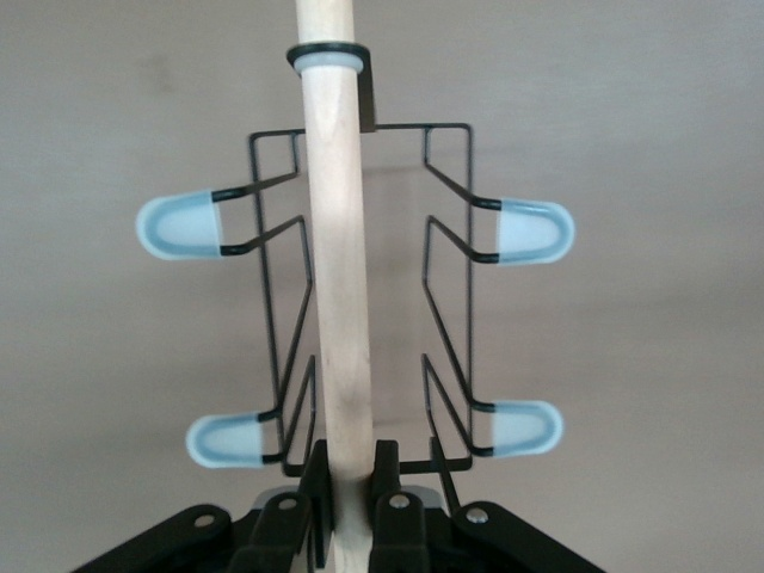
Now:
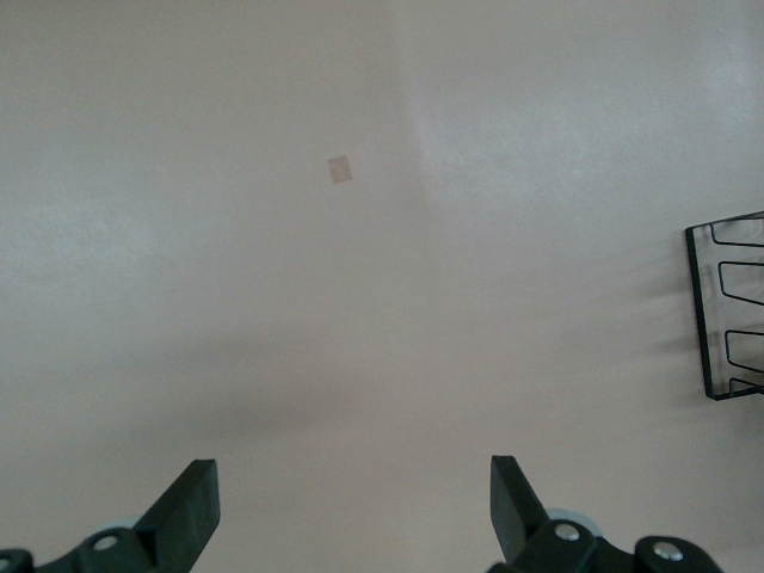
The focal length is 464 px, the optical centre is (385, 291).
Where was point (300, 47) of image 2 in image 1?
out of view
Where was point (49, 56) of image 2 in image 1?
out of view
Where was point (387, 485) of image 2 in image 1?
[237, 493]
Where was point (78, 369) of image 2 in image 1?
out of view
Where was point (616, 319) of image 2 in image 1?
[542, 301]
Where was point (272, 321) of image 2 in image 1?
[77, 283]
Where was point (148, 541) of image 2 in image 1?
on the gripper
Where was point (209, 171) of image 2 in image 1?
out of view
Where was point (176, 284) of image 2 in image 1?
out of view
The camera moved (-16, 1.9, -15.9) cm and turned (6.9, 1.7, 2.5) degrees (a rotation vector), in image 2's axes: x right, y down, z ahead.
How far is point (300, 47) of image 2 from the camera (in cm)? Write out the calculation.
Same point in image 1: out of view, so can't triangulate
Depth by eye ≈ 54.1 cm
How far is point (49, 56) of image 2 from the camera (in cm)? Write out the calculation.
Same point in image 1: out of view, so can't triangulate
Depth by eye ≈ 53.7 cm
